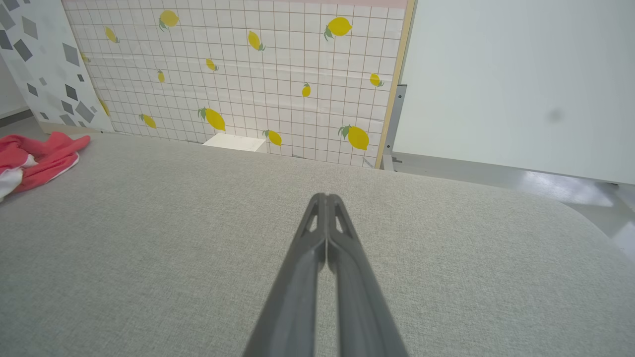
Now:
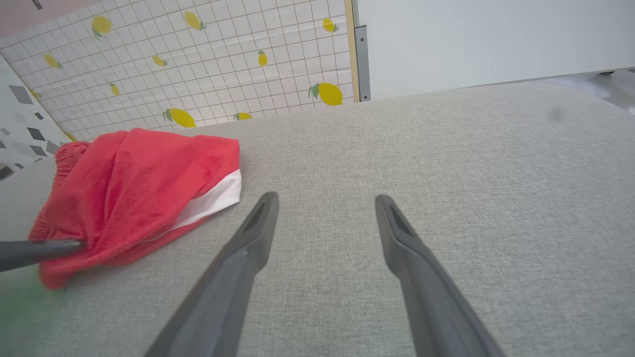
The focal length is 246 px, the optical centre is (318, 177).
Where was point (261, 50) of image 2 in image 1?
[307, 83]
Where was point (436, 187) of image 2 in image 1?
[453, 296]
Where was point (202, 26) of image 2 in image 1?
[261, 47]
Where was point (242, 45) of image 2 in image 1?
[292, 74]
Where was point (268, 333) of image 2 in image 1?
out of view
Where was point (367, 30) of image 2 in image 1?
[407, 90]
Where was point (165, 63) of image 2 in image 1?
[216, 68]
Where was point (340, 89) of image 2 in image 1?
[368, 136]
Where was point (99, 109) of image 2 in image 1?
[140, 89]
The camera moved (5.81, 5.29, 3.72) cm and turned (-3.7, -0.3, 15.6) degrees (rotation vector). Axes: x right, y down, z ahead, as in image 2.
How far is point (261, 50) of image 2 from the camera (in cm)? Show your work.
In image 1: (307, 83)
Lens distortion: small
Corrected for the turn = (307, 83) rotated by (3.7, 0.3, -15.6) degrees = (280, 71)
Parallax in y = 71 - 50 = 21 px
Pixels from centre = 71 - 177 = -106 px
Depth = (focal length * move down - pixels from centre * move ahead) / parallax = (246 * 5.29 - (-106) * 3.72) / 21 = (1301.34 - (-394.32)) / 21 = 1695.66 / 21 = 80.7 cm
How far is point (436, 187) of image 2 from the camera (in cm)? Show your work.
In image 1: (453, 296)
Lens distortion: small
Corrected for the turn = (453, 296) rotated by (3.7, 0.3, -15.6) degrees = (476, 238)
Parallax in y = 238 - 187 = 51 px
Pixels from centre = 238 - 177 = 61 px
Depth = (focal length * move down - pixels from centre * move ahead) / parallax = (246 * 5.29 - 61 * 3.72) / 51 = (1301.34 - 226.92) / 51 = 1074.42 / 51 = 21.1 cm
